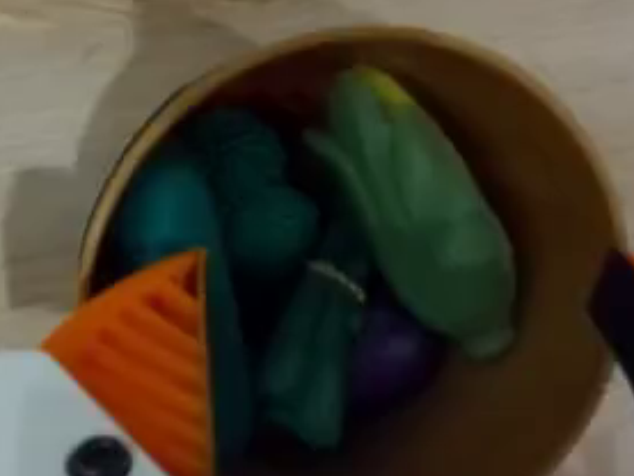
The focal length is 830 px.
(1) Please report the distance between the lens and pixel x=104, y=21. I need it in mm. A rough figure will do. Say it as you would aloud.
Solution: Two hundred forty-seven millimetres.
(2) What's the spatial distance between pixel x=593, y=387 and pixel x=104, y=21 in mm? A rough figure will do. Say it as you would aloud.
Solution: One hundred seventy millimetres.
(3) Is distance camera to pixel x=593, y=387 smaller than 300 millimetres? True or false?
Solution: True.
